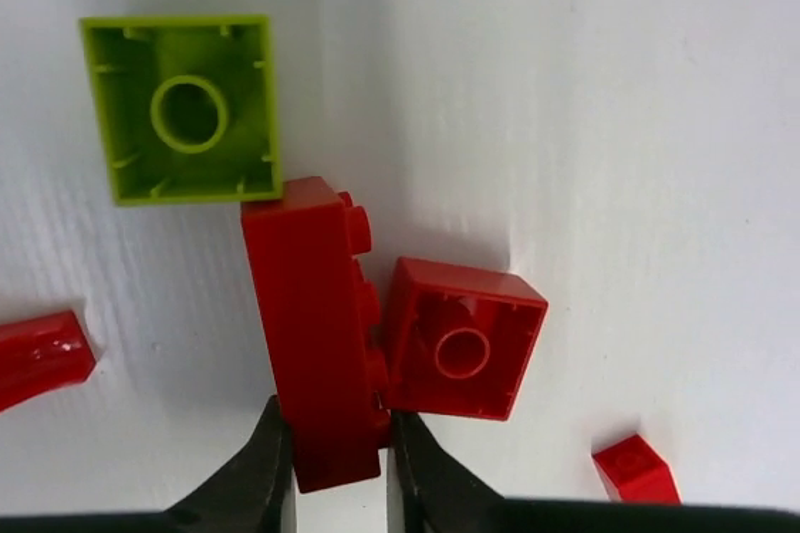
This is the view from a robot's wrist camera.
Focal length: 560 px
Would the right arm have the shorter reach to the yellow-green square brick at pixel 182,83, if arms stood at the photo's left and right edges?
Answer:
no
If a laser pointer's dot moved from the yellow-green square brick at pixel 182,83 to the red lego at pixel 461,324 on a screen displaying this picture, would it travel left or right?
Answer:
right
